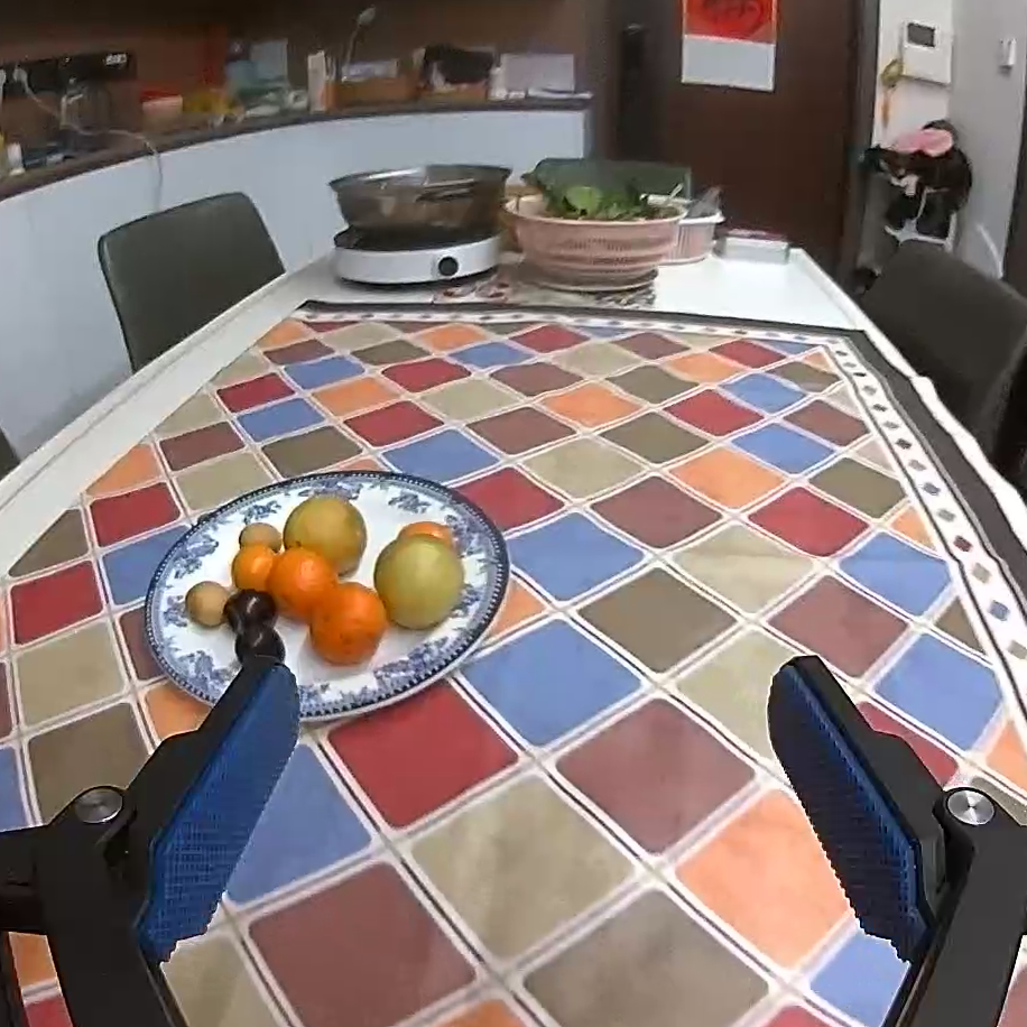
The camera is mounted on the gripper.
How far should the jaws open to grab the tangerine seen at (352, 617)? 3.7 cm
Say the depth of the plate seen at (196, 657). 33.0 cm
Let me know the depth of the pink basket seen at (589, 252). 85.2 cm
